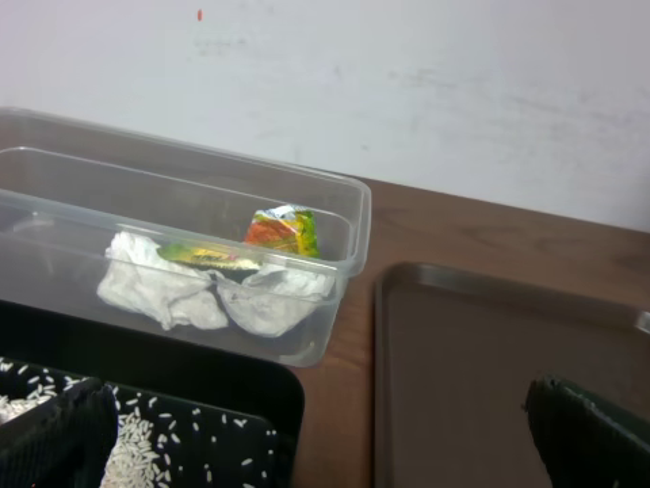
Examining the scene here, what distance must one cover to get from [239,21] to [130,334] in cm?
41.9

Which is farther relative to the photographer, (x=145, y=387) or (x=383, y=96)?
(x=383, y=96)

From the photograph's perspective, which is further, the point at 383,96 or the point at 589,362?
the point at 383,96

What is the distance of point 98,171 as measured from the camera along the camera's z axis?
384 millimetres

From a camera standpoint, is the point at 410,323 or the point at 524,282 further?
the point at 524,282

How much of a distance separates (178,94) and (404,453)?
50.9cm

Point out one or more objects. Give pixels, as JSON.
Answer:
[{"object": "clear tub", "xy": [19, 149]}]

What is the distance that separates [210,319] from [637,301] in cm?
44.6

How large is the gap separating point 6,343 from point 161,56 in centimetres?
41.4

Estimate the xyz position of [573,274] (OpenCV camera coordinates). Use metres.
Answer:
(0.280, 0.034, 0.496)

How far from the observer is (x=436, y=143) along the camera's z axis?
588 millimetres

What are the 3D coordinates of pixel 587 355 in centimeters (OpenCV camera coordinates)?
(22.4, 9.6, 37.6)

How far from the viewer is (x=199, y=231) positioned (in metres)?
0.40

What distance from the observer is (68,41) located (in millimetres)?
552

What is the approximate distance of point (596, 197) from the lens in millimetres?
614

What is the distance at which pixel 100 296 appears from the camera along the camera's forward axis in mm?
301

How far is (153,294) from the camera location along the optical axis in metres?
0.29

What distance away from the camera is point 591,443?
0.08 meters
